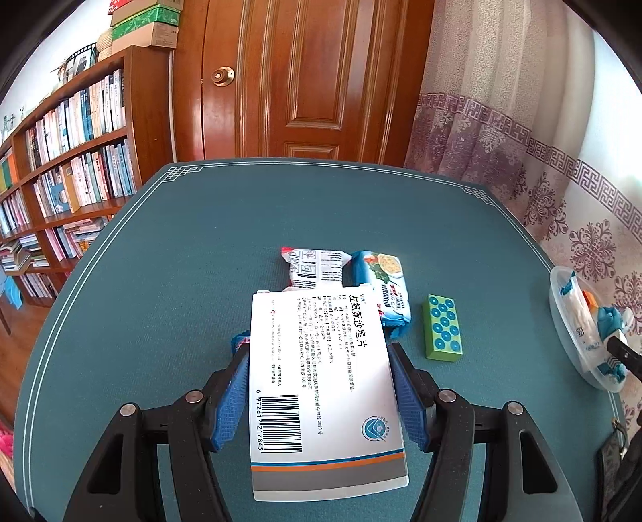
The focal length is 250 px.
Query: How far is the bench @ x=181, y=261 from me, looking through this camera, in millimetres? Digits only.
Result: 234
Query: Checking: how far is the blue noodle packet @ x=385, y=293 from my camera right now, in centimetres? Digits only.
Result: 19.8
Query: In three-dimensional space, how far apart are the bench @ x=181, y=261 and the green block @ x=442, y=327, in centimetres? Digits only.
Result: 26.4
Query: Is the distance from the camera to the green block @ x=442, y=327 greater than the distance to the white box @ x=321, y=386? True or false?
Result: True.
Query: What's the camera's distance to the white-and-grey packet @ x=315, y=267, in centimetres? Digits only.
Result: 20.8
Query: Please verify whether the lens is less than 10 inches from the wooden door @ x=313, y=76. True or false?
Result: False.
